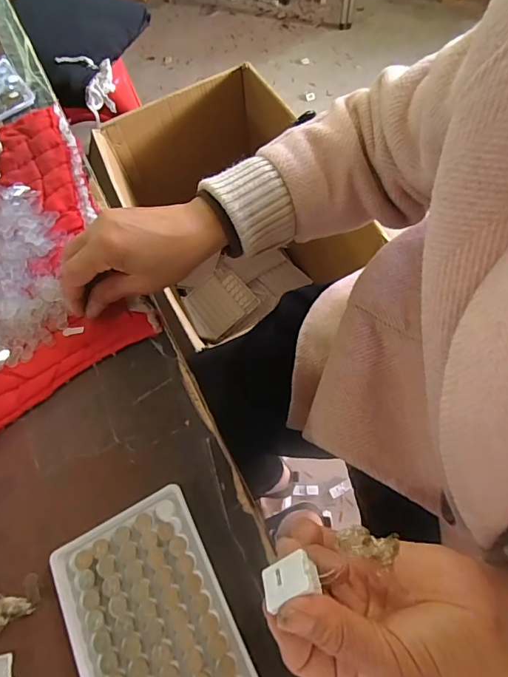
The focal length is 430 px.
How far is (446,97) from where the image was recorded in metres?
0.252

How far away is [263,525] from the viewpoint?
0.320 meters

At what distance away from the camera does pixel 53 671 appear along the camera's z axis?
11.96 inches

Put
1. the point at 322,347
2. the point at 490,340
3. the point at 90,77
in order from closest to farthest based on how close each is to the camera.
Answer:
the point at 490,340 < the point at 322,347 < the point at 90,77

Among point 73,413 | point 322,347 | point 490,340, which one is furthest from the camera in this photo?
point 322,347

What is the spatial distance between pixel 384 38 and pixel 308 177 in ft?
4.826

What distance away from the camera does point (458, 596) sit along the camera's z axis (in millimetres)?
242

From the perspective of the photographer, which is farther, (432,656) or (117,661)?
(117,661)

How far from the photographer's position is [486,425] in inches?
8.23

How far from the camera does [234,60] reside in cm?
145.8

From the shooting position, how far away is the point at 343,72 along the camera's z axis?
1359mm

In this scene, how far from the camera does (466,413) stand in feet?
0.717

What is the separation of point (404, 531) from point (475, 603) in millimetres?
306

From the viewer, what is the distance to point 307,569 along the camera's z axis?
23.2 cm

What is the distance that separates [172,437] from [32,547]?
4.65 inches

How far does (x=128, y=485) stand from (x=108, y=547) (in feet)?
0.126

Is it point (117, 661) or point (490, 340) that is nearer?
point (490, 340)

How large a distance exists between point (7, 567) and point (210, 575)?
5.62 inches

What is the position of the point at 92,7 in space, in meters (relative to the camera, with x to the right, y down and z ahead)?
(-0.352, -0.724, 0.825)

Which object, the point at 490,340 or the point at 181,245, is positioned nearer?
the point at 490,340

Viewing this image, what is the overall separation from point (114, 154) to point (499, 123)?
0.748m

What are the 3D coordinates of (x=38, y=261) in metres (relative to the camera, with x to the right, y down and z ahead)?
(-0.199, -0.074, 0.381)

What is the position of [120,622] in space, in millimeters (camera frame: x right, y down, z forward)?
(-85, 173, 297)
